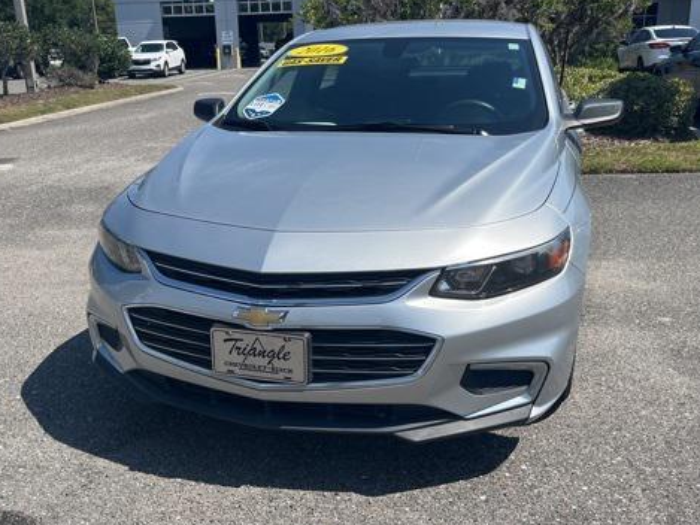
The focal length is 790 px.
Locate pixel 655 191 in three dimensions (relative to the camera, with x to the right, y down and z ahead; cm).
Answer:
(301, -70, 793)

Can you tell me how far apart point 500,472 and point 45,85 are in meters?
22.2

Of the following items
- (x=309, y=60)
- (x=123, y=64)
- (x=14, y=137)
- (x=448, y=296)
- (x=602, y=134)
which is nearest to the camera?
(x=448, y=296)

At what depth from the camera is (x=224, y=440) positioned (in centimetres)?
332

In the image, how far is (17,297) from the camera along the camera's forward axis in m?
5.15

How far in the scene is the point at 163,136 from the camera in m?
12.8

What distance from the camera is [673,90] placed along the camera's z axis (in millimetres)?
10246

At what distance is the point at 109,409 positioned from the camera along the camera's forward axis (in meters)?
3.58

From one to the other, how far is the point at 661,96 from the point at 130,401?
872cm

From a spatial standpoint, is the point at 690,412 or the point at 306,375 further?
the point at 690,412

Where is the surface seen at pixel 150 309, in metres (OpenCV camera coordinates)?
(-0.76, 0.18, 2.95)

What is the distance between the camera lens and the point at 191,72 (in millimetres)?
43840

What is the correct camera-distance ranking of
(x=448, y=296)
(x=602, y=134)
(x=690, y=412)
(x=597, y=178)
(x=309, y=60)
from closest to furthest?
(x=448, y=296), (x=690, y=412), (x=309, y=60), (x=597, y=178), (x=602, y=134)

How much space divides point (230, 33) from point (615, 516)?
51.5 metres

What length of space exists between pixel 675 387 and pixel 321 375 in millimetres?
2017

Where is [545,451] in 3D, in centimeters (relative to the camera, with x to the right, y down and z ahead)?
(80, 78, 327)

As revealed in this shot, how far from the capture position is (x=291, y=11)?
52.3 meters

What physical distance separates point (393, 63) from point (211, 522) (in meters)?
2.75

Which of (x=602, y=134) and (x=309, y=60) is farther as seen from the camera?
(x=602, y=134)

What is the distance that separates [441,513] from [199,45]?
55846mm

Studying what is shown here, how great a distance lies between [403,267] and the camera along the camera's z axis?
8.85 feet

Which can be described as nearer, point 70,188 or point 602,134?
point 70,188

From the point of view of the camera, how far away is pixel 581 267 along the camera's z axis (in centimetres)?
310
